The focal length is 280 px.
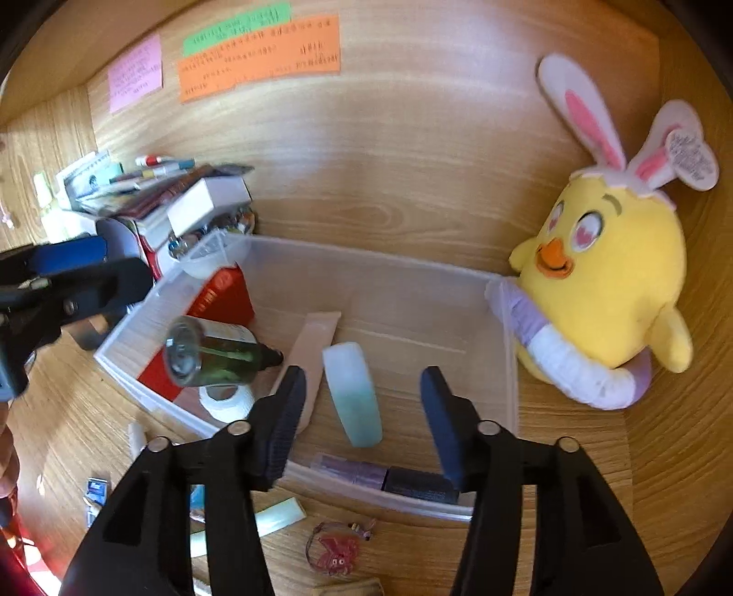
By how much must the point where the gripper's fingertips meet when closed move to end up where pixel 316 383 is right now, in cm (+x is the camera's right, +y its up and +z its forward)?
(-3.5, -2.3, 7.8)

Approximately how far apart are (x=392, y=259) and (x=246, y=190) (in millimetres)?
210

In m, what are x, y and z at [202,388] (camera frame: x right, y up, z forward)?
(-0.113, -0.060, 0.173)

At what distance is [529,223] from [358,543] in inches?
12.23

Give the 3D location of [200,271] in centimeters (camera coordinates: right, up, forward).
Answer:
(-17.0, 3.5, 26.5)

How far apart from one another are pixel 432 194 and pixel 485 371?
0.566 feet

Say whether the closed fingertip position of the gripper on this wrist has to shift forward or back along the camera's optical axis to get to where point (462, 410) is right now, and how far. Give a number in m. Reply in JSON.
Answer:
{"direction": "back", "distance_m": 0.045}

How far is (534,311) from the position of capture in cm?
15.7

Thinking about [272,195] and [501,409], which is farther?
[272,195]

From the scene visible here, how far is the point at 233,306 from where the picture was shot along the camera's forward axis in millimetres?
225

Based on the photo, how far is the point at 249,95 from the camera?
22.1cm

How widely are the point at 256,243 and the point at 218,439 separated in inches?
7.58

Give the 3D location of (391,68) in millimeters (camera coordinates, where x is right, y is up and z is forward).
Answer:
(27, 206, 183)

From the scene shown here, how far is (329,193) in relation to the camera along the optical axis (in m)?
0.28

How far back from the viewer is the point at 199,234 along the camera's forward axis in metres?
0.27

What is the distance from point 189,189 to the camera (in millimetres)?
237

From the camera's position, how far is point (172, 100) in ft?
0.74

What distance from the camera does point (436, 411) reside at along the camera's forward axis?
0.09 meters

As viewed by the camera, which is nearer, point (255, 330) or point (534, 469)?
point (534, 469)

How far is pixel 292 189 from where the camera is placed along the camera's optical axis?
0.29 metres

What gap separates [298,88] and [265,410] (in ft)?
0.91

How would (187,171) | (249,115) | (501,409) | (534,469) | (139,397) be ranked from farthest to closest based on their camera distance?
1. (187,171)
2. (249,115)
3. (139,397)
4. (501,409)
5. (534,469)

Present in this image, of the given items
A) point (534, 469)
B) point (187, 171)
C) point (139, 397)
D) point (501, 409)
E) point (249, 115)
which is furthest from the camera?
point (187, 171)

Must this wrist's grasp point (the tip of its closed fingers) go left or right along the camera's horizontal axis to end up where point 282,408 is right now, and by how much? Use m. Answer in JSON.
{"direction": "left", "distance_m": 0.027}

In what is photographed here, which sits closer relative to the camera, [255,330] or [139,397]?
[139,397]

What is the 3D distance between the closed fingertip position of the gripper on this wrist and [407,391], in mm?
90

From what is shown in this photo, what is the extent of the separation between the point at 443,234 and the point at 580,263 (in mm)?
162
